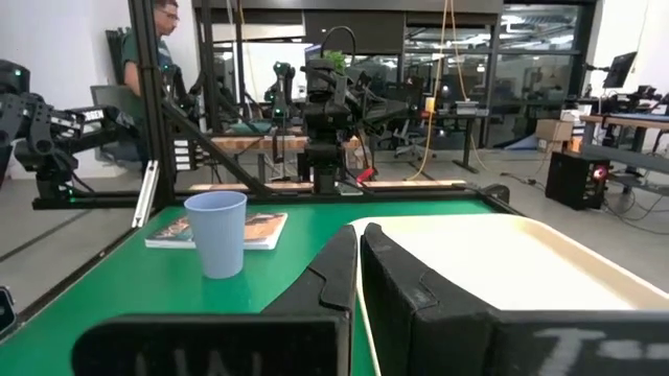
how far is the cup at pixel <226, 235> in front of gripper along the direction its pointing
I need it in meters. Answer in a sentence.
For the fingertips to be even with the cup at pixel <226, 235>, the arm must advance 0.309 m.
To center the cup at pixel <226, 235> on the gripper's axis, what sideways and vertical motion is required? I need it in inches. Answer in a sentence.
The in-plane displacement from the gripper axis to the cup at pixel <226, 235> amounts to 6.1 in left and 6.6 in down.
